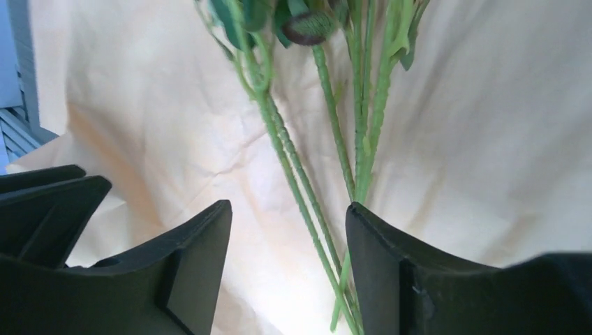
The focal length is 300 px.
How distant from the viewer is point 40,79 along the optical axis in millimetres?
375

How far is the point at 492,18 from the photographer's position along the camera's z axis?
132 millimetres

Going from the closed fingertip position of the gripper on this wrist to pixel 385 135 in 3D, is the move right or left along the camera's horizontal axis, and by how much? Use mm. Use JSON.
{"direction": "right", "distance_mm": 58}

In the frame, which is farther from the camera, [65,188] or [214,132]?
[214,132]

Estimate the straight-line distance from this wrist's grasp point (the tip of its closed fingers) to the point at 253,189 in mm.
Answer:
107

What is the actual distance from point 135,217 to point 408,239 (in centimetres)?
27.4

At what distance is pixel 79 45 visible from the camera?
11.95 inches

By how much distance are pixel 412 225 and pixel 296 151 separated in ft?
0.296

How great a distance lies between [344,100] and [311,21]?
5.1 centimetres

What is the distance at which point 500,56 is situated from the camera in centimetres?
13.7

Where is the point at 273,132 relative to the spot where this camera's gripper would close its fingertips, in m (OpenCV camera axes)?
(-0.010, -0.045, 0.062)

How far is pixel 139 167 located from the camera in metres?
0.330

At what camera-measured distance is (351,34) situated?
0.163 metres

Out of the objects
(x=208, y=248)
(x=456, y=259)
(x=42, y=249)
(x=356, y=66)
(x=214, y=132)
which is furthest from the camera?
(x=214, y=132)

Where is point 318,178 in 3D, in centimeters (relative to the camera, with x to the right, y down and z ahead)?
(1.9, 0.5, 21.3)

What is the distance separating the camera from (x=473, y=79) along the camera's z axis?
5.72 inches

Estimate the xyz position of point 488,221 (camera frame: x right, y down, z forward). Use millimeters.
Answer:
(109, 28, 167)

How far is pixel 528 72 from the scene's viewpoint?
13.5cm

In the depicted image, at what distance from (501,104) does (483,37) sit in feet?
0.108

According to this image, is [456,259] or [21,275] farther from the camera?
[456,259]

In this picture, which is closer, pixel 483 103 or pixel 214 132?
pixel 483 103

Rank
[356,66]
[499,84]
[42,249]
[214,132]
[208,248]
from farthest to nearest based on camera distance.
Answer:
[214,132] > [42,249] > [356,66] > [499,84] > [208,248]

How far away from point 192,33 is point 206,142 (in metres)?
0.086

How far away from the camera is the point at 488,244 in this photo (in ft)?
0.563

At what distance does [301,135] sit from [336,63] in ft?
0.170

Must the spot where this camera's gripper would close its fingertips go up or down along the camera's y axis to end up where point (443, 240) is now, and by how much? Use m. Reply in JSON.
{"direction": "down", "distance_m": 0.024}

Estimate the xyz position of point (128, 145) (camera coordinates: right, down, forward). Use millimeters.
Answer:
(-177, -28, 325)
